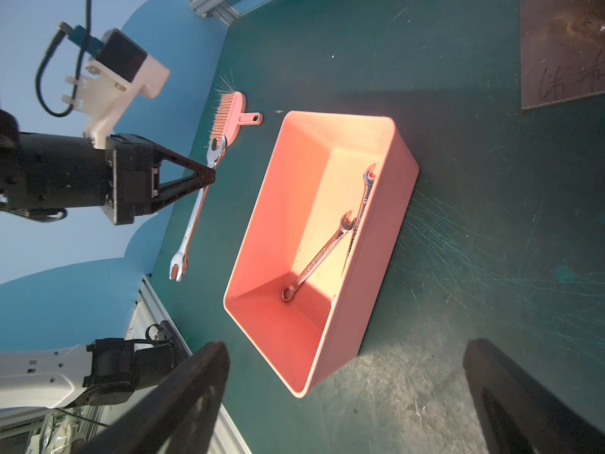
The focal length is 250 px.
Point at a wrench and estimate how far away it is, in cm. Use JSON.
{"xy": [346, 224], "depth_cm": 31.8}
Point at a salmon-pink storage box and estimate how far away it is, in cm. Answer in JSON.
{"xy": [306, 333], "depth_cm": 30.5}
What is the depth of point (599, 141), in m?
0.193
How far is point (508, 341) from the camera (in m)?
0.202
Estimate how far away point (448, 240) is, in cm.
24.5
